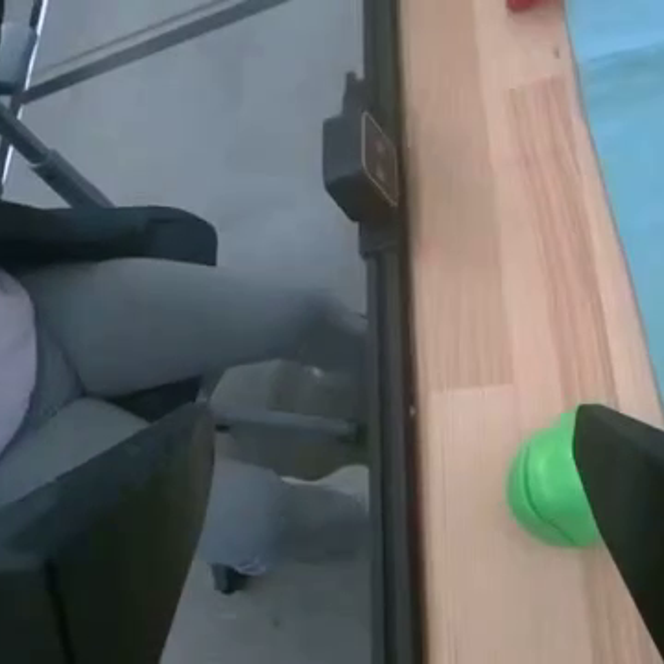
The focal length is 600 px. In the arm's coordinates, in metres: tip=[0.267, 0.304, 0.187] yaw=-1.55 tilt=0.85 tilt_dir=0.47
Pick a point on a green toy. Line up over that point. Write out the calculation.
Green toy: pixel (552, 484)
Where the gripper would land: (549, 505)
Error right in the picture: about 0.002 m
Error up in the picture: about 0.008 m
Picture right, in the arm's axes = (cos(yaw), sin(yaw)) = (cos(-1.55), sin(-1.55)) = (0.021, -1.000)
Picture up, in the arm's axes = (-sin(yaw), cos(yaw)) = (1.000, 0.021)
Move = error right * picture right + error up * picture up = 0.002 * (0.021, -1.000) + 0.008 * (1.000, 0.021) = (0.008, -0.002) m
New position = tip + move = (0.267, 0.304) + (0.008, -0.002) = (0.275, 0.302) m
Length of the move = sqrt(0.008^2 + (-0.002)^2) = 0.008 m
Lined up before moving (within 0.02 m)? 0.008 < 0.02, so yes
